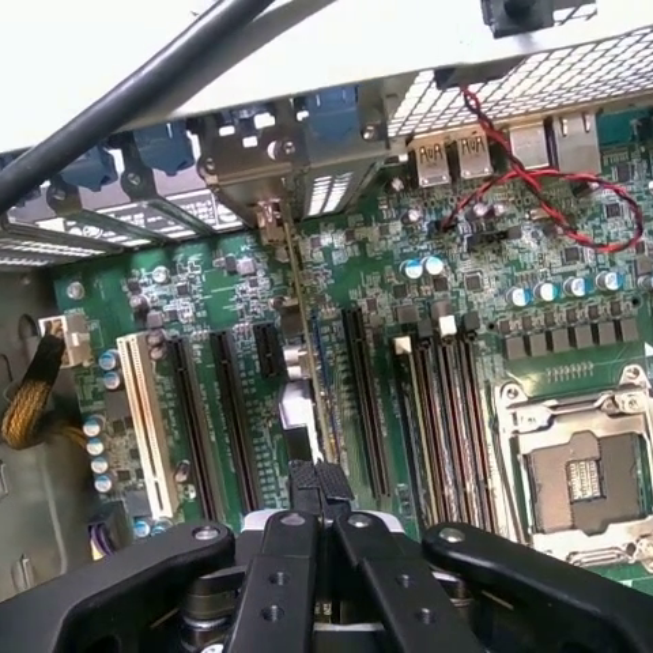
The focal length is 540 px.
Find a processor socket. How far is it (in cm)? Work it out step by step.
Pixel: (584, 459)
Edges: (575, 397), (594, 565)
Size in the image = √((594 − 575)² + (565 − 397)²) = 169 px
True size ≈ 8.2 cm
Distance from the camera = focal length × true size ÷ size in the image = 540 × 8.2 ÷ 169 = 26.2 cm
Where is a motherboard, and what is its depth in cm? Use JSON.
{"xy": [502, 377], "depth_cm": 24.6}
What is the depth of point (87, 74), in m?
0.094
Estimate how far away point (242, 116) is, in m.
0.128
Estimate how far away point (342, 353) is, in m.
0.247
